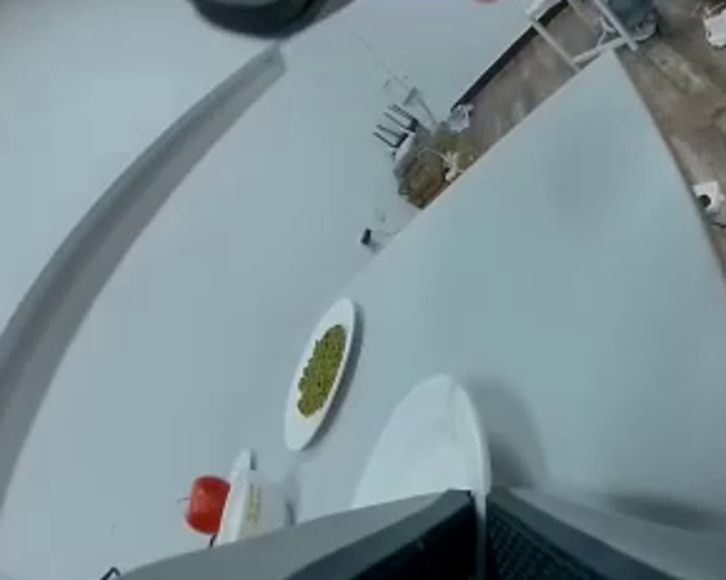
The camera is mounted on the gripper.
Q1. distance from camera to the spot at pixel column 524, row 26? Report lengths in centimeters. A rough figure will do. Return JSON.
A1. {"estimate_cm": 237}

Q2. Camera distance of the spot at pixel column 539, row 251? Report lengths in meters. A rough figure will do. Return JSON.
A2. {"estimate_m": 0.16}

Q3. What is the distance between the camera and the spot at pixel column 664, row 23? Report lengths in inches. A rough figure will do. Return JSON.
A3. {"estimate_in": 45}

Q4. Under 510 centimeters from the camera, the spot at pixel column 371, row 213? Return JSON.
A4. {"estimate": true}

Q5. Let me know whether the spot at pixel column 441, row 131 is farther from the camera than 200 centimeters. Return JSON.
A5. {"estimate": true}

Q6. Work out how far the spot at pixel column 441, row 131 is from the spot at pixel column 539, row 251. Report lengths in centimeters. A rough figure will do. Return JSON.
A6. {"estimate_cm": 274}

